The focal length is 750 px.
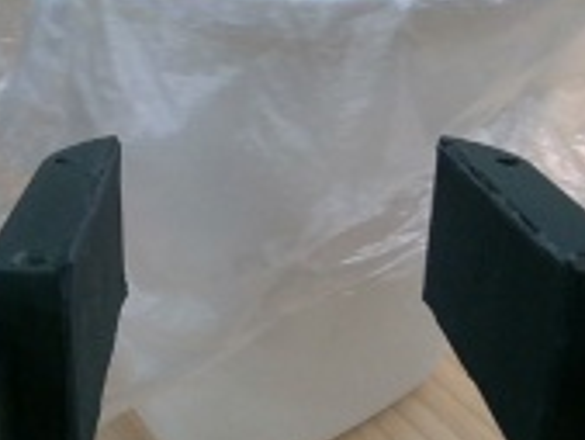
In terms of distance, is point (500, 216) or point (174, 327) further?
point (174, 327)

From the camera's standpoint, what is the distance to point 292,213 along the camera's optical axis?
0.475 ft

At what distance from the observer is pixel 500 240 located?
0.088 m

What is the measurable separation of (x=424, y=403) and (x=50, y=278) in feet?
0.660

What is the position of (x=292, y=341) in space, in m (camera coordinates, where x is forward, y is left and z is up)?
(0.186, 0.001, -0.029)

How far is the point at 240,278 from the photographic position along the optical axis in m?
0.152

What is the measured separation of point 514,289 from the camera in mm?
85

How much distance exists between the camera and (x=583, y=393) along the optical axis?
0.079 m

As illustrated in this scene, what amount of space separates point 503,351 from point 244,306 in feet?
0.257

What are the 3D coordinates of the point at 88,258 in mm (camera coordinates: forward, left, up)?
(78, 22, -4)

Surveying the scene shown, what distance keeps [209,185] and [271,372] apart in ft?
0.223

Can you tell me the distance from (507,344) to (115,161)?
0.052m

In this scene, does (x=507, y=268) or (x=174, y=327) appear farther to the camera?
(x=174, y=327)

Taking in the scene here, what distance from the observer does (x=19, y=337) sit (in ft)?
0.231

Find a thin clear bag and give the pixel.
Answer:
(309, 1)

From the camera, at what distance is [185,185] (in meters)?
0.137

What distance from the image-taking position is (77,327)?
0.073m
